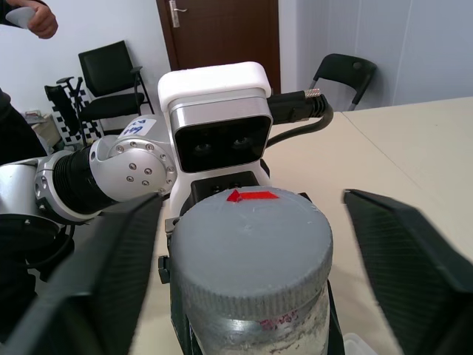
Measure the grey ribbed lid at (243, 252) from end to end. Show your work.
Actual size ≈ 4.4 cm
Edges: (171, 252), (332, 252)
Size in pixels = 332 − 171 = 161 px
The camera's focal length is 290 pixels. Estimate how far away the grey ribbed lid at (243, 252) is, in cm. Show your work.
Distance from the camera = focal length × actual size ÷ size in pixels = 290 × 4.4 ÷ 161 = 7.9 cm
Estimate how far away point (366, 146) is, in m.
0.544
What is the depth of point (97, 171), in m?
0.224
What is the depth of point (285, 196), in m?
0.097
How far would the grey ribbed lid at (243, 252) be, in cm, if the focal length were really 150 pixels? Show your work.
Distance from the camera = focal length × actual size ÷ size in pixels = 150 × 4.4 ÷ 161 = 4.1 cm
